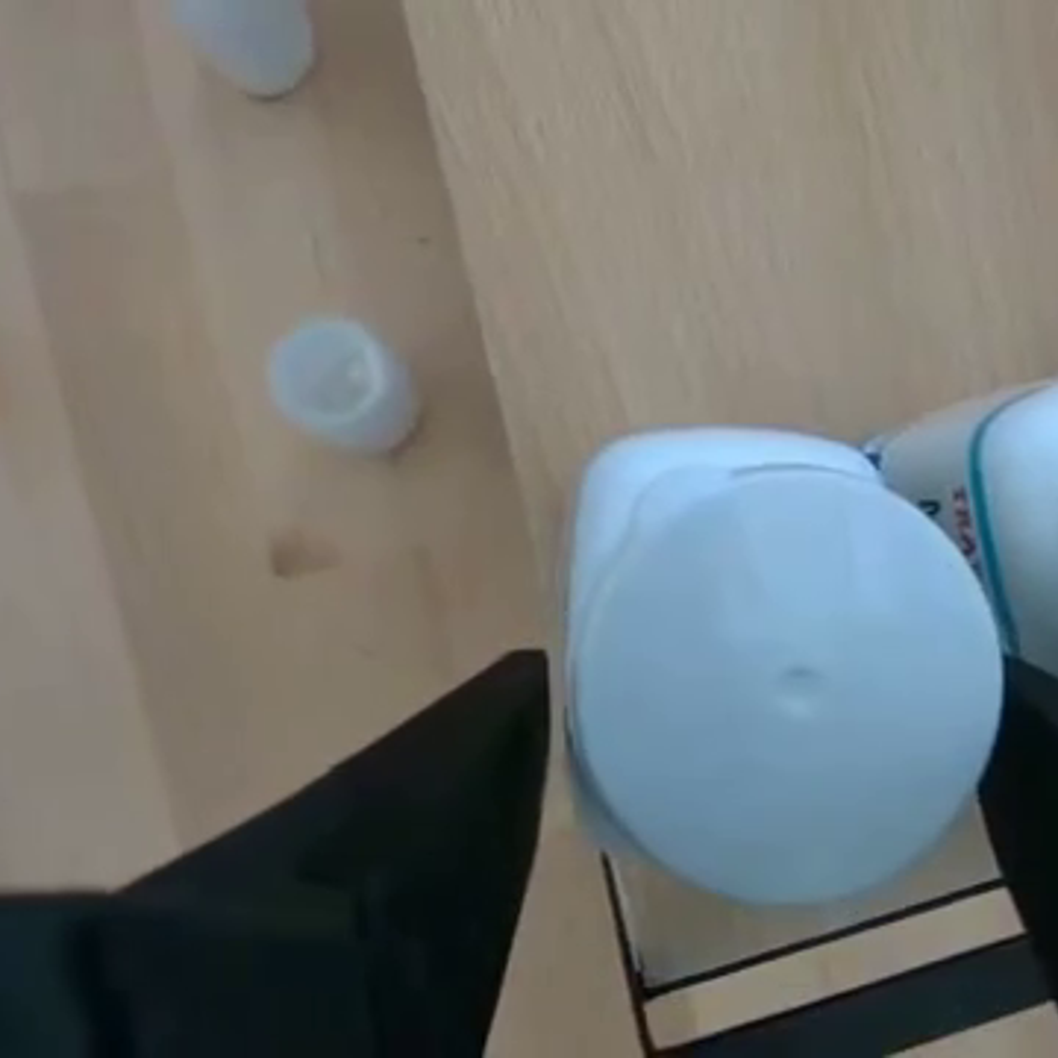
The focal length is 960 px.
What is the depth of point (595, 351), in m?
0.164
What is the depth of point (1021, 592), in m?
0.107
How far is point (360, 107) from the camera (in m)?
0.298
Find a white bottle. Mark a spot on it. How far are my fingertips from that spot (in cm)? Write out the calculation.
Where the fingertips would meet: pixel (761, 692), depth ~ 10.9 cm
White bottle: pixel (780, 700), depth ~ 8.4 cm
Ahead = object depth - fingertip depth = 8.4 - 10.9 = -2.5 cm
Right of the fingertips ~ -0.1 cm
Down from the fingertips ~ -0.3 cm
Total distance = sqrt(ahead**2 + right**2 + down**2) = sqrt((-2.5)**2 + (-0.1)**2 + (-0.3)**2) = 2.5 cm
